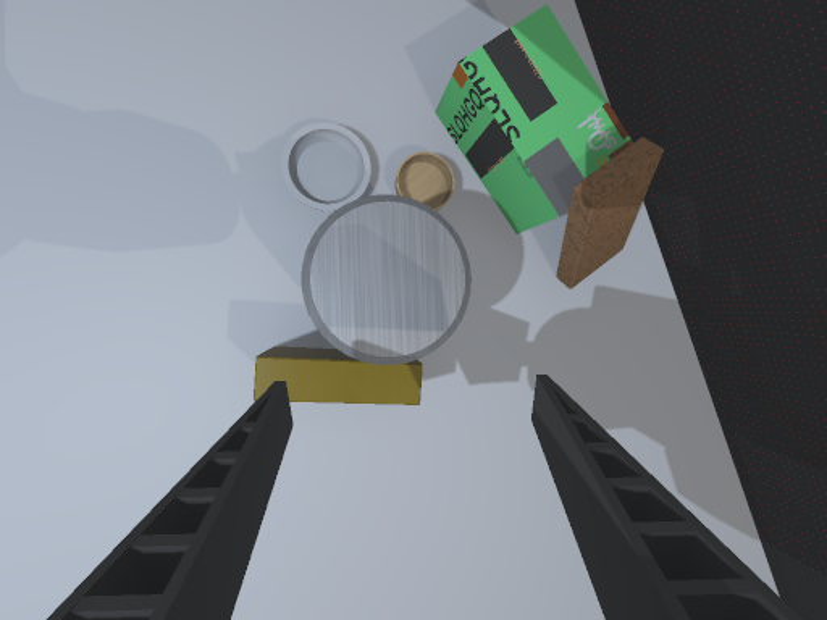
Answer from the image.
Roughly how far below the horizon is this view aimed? about 81 degrees
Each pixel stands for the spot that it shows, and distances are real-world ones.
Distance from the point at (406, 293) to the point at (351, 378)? about 7.0 cm
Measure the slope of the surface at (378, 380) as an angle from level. about 0 degrees
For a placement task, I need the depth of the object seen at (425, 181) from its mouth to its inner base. about 1.3 cm
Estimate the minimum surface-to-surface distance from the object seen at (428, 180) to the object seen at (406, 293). about 2.1 cm
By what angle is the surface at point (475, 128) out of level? about 90 degrees
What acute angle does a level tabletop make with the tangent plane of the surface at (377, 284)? about 0 degrees
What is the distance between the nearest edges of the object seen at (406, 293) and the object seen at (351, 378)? about 0.4 cm
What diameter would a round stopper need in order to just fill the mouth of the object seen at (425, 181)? about 3.6 cm
